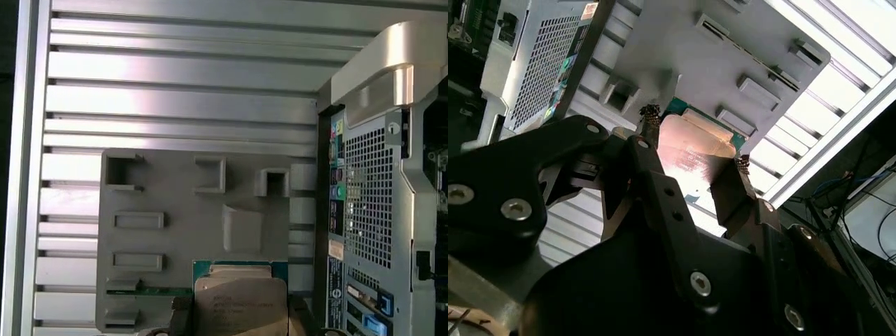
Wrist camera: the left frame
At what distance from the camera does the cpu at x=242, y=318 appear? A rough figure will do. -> 0.15 m
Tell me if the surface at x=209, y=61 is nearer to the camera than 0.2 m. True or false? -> false
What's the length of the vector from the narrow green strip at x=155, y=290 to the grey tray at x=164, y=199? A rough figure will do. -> 0.10 m
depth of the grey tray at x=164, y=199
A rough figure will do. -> 0.37 m
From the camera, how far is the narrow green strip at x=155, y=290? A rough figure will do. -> 0.36 m
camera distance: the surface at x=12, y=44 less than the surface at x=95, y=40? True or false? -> false
